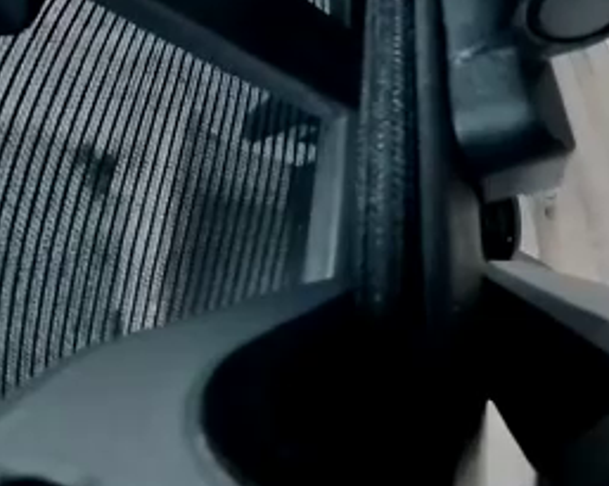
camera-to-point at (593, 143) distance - 78 centimeters
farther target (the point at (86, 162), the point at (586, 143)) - the point at (586, 143)
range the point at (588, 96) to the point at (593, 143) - 15 centimeters
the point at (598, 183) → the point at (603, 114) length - 21 centimeters
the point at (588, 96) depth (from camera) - 77 centimeters
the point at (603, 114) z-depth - 74 centimeters
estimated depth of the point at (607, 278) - 78 centimeters
